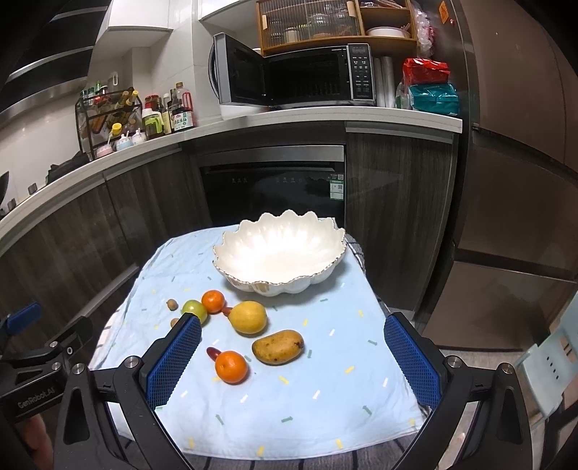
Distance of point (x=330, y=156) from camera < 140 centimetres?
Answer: Yes.
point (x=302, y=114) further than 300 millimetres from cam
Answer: Yes.
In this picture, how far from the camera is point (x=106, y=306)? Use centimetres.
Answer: Depth: 54.8 centimetres.
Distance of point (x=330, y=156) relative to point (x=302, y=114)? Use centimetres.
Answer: I get 15.1 centimetres.
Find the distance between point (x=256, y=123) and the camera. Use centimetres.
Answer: It's about 61.3 centimetres away.
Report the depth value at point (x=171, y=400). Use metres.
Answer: Close to 0.237 metres.
